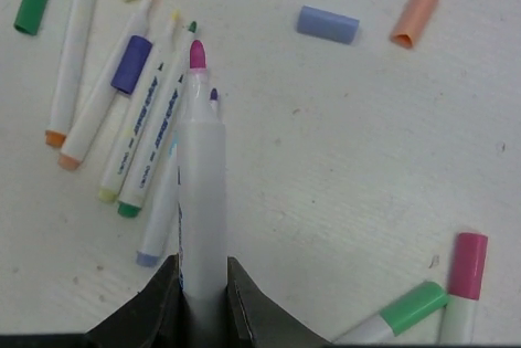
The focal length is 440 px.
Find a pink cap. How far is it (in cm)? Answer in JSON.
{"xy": [469, 250], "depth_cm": 20.2}
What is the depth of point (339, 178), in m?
0.221
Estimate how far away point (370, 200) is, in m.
0.218
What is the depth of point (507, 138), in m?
0.211
